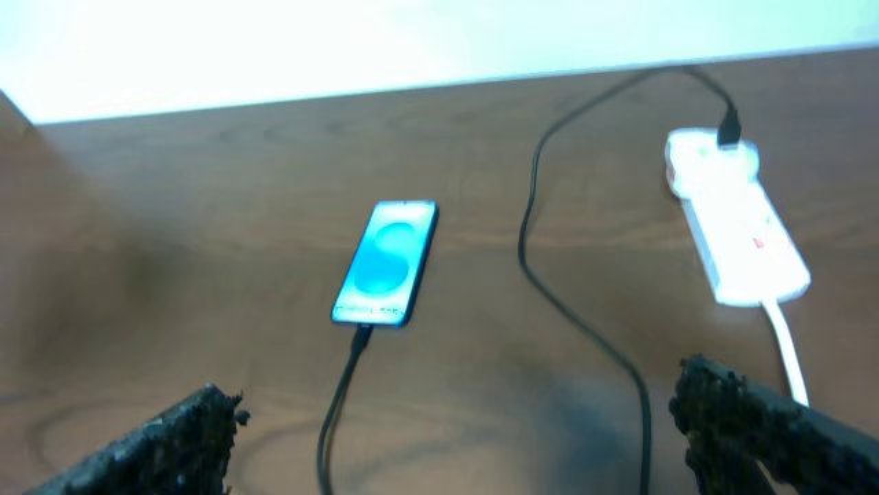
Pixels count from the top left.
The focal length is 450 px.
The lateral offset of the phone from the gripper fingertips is 5.3 centimeters to the left.
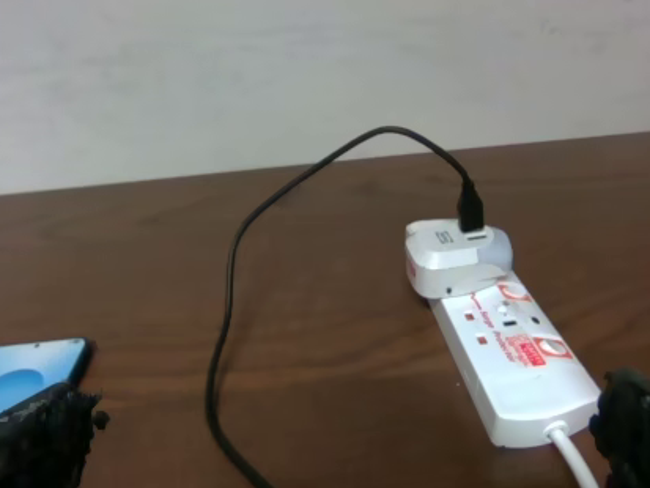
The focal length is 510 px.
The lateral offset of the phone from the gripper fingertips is 21.0 centimeters to the left.
